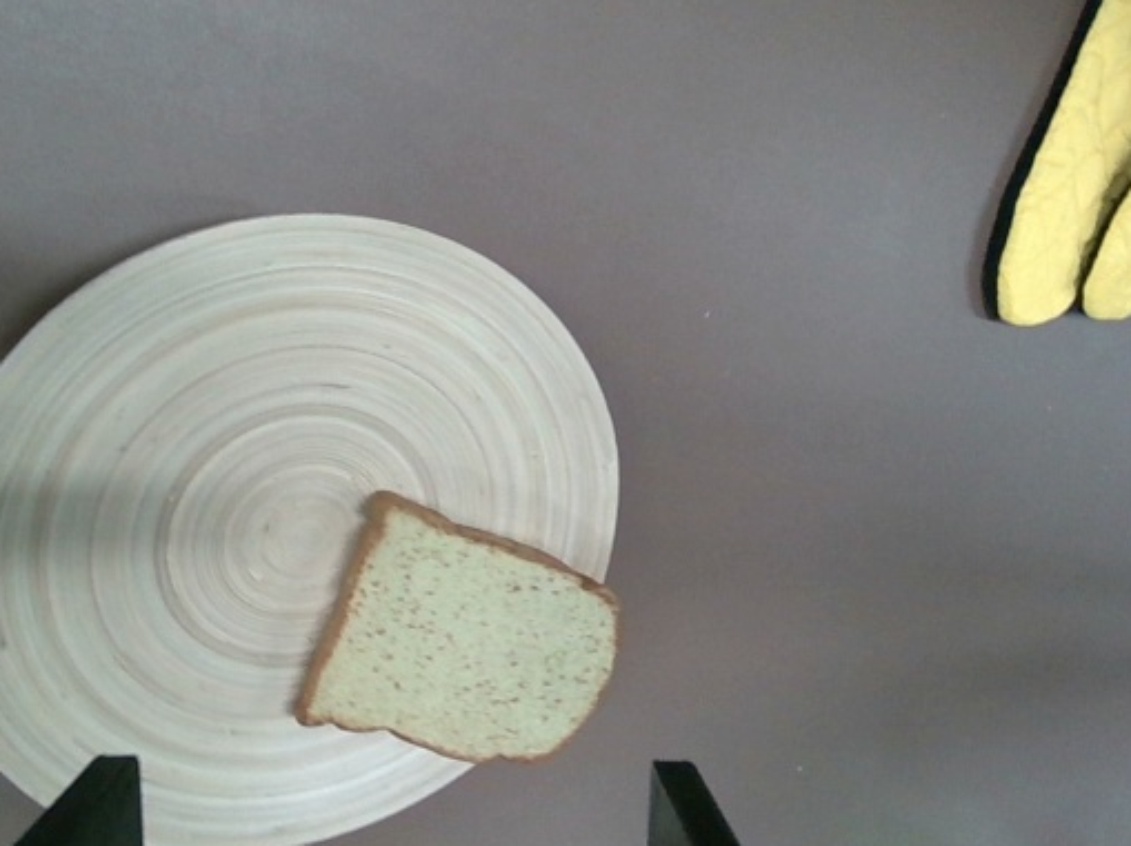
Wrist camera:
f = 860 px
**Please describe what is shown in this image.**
A slice of speckled bread rests partly on a round, pale plate with concentric rings on a grey surface, with part of a yellow, black-edged mitt at the upper right and two dark gripper tips at the bottom edge.

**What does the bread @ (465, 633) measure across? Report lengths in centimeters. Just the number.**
14.1

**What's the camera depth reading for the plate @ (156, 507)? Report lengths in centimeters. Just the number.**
36.0

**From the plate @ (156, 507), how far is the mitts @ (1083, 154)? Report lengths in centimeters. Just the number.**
57.0

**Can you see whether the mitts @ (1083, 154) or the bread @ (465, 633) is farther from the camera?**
mitts

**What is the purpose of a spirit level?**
A spirit level is used to check whether a surface is perfectly horizontal or vertical.

